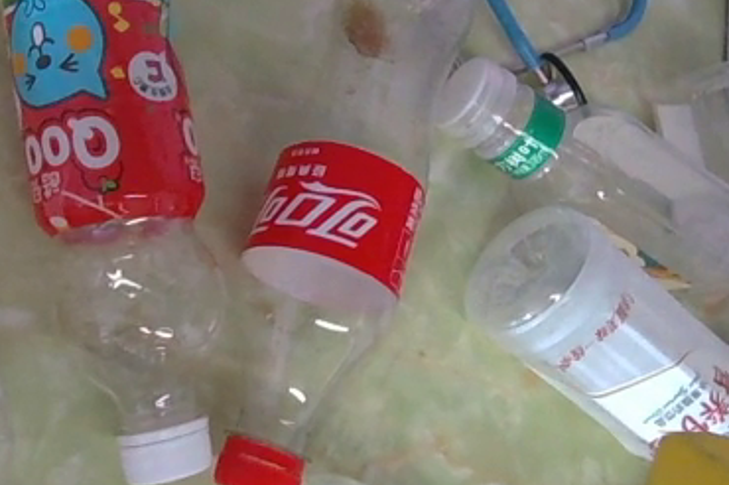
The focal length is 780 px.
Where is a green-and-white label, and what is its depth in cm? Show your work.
Position in the image: (529, 154)
Endpoints: (511, 174), (557, 108)
Span in the image = sqrt((557 - 511)^2 + (174 - 108)^2) = 80 px
Physical span ≈ 3.7 cm
Depth = focal length * physical span / span in the image = 780 * 3.7 / 80 = 36.1 cm
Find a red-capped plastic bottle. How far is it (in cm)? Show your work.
Position in the image: (339, 213)
Endpoints: (267, 195), (411, 243)
Span in the image = sqrt((411 - 267)^2 + (243 - 195)^2) = 152 px
Physical span ≈ 5.7 cm
Depth = focal length * physical span / span in the image = 780 * 5.7 / 152 = 29.2 cm
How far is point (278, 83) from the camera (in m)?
0.355
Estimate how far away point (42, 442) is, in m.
0.273
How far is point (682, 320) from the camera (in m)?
0.339
